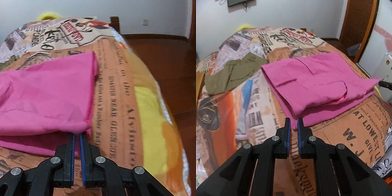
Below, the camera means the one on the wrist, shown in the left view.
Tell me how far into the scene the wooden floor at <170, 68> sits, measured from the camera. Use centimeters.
Depth: 114.5 cm.
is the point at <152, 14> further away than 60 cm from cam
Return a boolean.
true
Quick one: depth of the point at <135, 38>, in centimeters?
I'd estimate 156.3 cm.
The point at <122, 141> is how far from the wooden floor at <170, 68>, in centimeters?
Best guess: 127.5 cm.
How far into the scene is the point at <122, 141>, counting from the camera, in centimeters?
Roughly 17.8 cm from the viewpoint.
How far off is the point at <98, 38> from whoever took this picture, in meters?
About 0.406 m from the camera.
